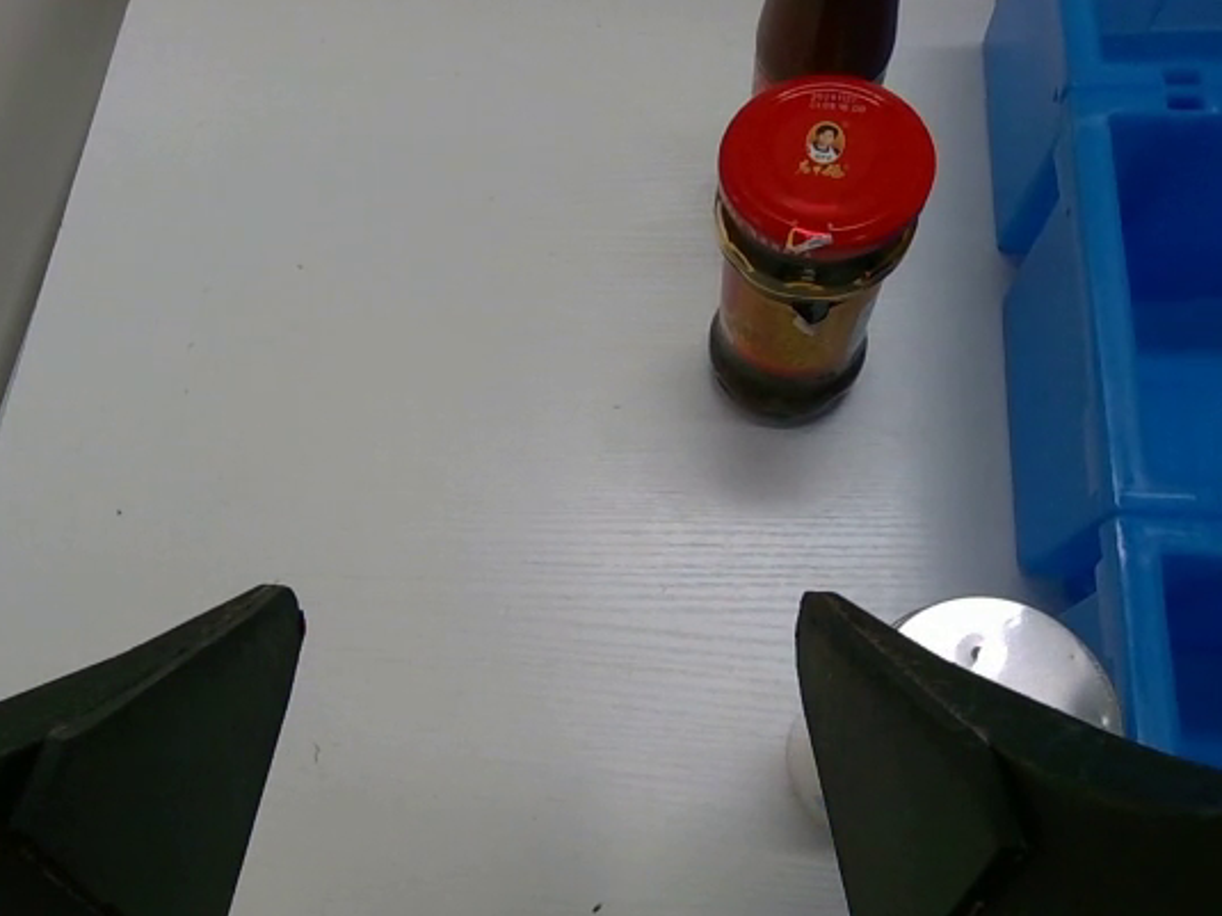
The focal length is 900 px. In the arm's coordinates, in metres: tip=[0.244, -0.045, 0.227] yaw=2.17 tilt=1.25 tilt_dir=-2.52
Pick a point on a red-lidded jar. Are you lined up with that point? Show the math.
Red-lidded jar: at (827, 158)
Where the gripper would land if lowered vertically: (604, 751)
Offset right in the picture ~ 0.076 m
Offset up in the picture ~ 0.160 m
Picture right, in the arm's axes = (cos(yaw), sin(yaw)) = (cos(2.17), sin(2.17)) = (-0.564, 0.826)
Picture up, in the arm's axes = (-sin(yaw), cos(yaw)) = (-0.826, -0.564)
Move = offset right * picture right + offset up * picture up = 0.076 * (-0.564, 0.826) + 0.160 * (-0.826, -0.564) = (-0.175, -0.027) m
Target = tip + move = (0.244, -0.045) + (-0.175, -0.027) = (0.069, -0.072) m
Length of the move = sqrt((-0.175)**2 + (-0.027)**2) = 0.177 m
Lined up (within 0.02 m)? 0.177 >= 0.02, so no
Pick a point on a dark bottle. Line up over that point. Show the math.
Dark bottle: at (832, 3)
Where the gripper would land if lowered vertically: (604, 751)
Offset right in the picture ~ 0.088 m
Offset up in the picture ~ 0.239 m
Picture right, in the arm's axes = (cos(yaw), sin(yaw)) = (cos(2.17), sin(2.17)) = (-0.564, 0.826)
Picture up, in the arm's axes = (-sin(yaw), cos(yaw)) = (-0.826, -0.564)
Move = offset right * picture right + offset up * picture up = 0.088 * (-0.564, 0.826) + 0.239 * (-0.826, -0.564) = (-0.247, -0.062) m
Target = tip + move = (0.244, -0.045) + (-0.247, -0.062) = (-0.003, -0.107) m
Length of the move = sqrt((-0.247)**2 + (-0.062)**2) = 0.255 m
Already lined up (within 0.02 m)? 0.255 >= 0.02, so no
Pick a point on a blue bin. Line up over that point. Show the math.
Blue bin: at (1060, 60)
Where the gripper would land if lowered vertically: (604, 751)
Offset right in the picture ~ 0.167 m
Offset up in the picture ~ 0.220 m
Picture right, in the arm's axes = (cos(yaw), sin(yaw)) = (cos(2.17), sin(2.17)) = (-0.564, 0.826)
Picture up, in the arm's axes = (-sin(yaw), cos(yaw)) = (-0.826, -0.564)
Move = offset right * picture right + offset up * picture up = 0.167 * (-0.564, 0.826) + 0.220 * (-0.826, -0.564) = (-0.276, 0.014) m
Target = tip + move = (0.244, -0.045) + (-0.276, 0.014) = (-0.032, -0.031) m
Length of the move = sqrt((-0.276)**2 + 0.014**2) = 0.276 m
Already lined up (within 0.02 m)? 0.276 >= 0.02, so no
